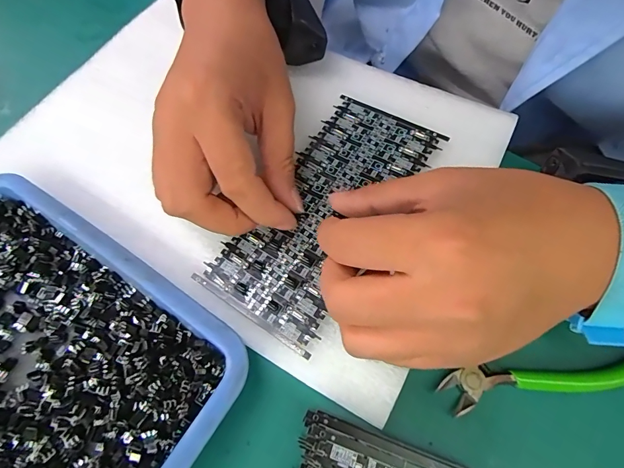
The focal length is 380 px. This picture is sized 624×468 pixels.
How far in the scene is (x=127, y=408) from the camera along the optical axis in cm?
19.7

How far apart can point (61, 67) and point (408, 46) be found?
295 mm

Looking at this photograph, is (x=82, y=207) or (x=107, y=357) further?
(x=82, y=207)

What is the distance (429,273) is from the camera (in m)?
0.145

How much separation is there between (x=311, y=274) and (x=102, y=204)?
0.148 meters

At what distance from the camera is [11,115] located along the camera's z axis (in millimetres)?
297

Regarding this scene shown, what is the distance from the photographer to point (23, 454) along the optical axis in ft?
0.630

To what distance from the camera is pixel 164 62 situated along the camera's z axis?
0.333 m

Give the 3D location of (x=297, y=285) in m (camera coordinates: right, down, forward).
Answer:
(-0.008, 0.029, 0.216)

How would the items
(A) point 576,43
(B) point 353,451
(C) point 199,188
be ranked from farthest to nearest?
(A) point 576,43 > (C) point 199,188 > (B) point 353,451

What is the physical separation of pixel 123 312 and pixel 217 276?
5.7 centimetres

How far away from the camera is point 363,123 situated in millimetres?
263

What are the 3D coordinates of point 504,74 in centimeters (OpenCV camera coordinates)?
(15.9, -13.2, 30.7)

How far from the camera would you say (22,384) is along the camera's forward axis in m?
0.207

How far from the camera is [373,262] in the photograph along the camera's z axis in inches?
6.20

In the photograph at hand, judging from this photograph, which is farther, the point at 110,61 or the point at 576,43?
the point at 110,61

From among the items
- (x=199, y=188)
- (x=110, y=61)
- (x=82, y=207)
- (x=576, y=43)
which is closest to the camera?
(x=199, y=188)

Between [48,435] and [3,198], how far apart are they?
0.492ft

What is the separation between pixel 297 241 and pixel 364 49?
29.4cm

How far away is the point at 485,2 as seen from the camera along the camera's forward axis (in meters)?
0.283

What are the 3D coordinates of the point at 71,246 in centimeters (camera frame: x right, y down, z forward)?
(-14.8, 0.8, 23.5)

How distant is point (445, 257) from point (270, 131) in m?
0.126

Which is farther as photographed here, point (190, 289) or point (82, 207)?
point (82, 207)
